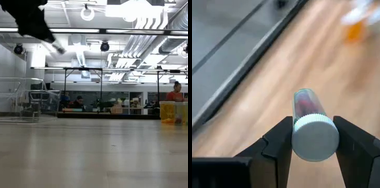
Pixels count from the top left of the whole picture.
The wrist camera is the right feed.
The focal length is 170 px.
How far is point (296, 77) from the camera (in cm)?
41.4
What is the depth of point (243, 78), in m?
0.43
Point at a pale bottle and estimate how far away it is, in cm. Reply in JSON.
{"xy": [310, 128], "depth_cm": 8.6}
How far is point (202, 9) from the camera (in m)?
2.28
